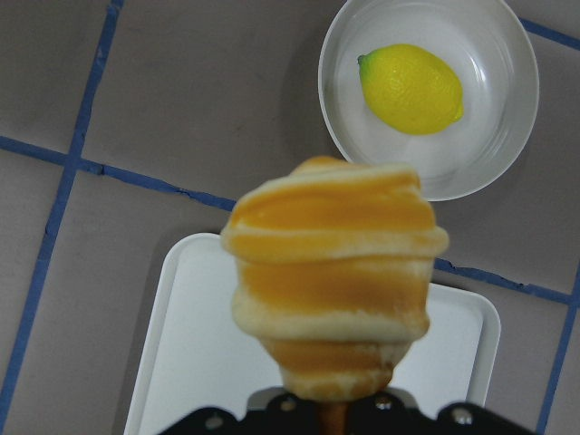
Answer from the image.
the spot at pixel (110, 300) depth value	35 centimetres
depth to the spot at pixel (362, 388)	12 centimetres
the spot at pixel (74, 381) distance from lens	35 centimetres
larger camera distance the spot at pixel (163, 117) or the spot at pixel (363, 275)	the spot at pixel (163, 117)
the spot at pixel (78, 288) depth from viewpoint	35 centimetres
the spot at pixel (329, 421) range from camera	11 centimetres
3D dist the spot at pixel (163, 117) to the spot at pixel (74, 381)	23 centimetres
